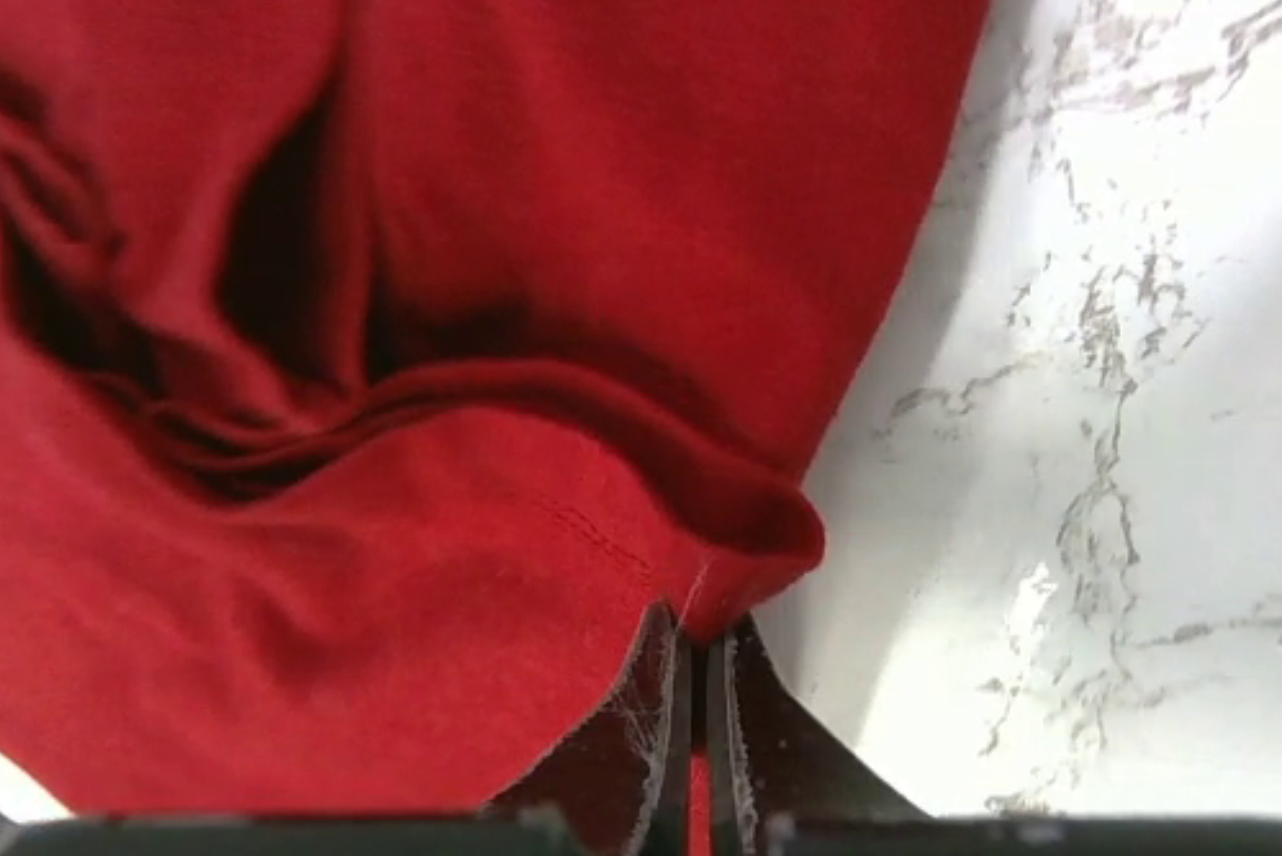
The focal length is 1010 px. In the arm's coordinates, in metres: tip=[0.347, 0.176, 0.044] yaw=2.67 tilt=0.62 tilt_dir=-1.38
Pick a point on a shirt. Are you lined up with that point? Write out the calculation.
Shirt: at (414, 389)
Where the gripper would land if it went straight down: (769, 558)
Offset right in the image ≈ -0.053 m
Offset up in the image ≈ 0.030 m
Image right, in the arm's axes = (cos(yaw), sin(yaw)) = (cos(2.67), sin(2.67)) = (-0.891, 0.454)
Image up, in the arm's axes = (-sin(yaw), cos(yaw)) = (-0.454, -0.891)
Move = offset right × image right + offset up × image up = -0.053 × (-0.891, 0.454) + 0.030 × (-0.454, -0.891) = (0.034, -0.051) m
Target = tip + move = (0.347, 0.176) + (0.034, -0.051) = (0.381, 0.125) m
Length of the move = √(0.034² + (-0.051)²) = 0.061 m
Lined up (within 0.02 m)? 0.061 ≥ 0.02, so no
